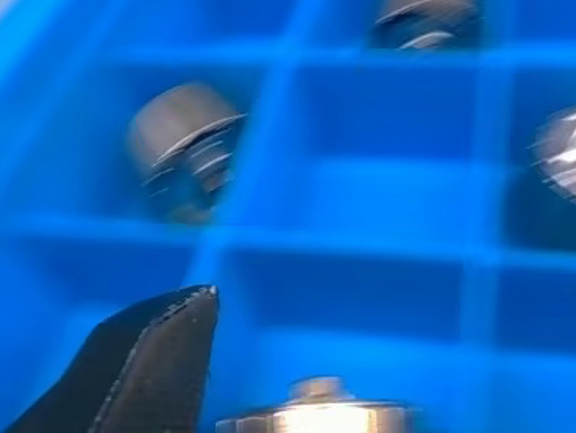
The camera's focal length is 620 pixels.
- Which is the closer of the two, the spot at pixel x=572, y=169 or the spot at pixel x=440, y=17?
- The spot at pixel x=572, y=169.
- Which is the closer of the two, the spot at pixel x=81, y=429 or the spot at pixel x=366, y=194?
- The spot at pixel x=81, y=429.
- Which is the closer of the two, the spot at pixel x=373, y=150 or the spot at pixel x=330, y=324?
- The spot at pixel x=330, y=324.
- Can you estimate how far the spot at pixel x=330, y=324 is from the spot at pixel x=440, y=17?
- 8.9 cm.
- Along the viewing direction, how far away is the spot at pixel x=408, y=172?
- 16.0 cm.
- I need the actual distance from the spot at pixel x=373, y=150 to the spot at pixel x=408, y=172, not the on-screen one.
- 1.1 cm.
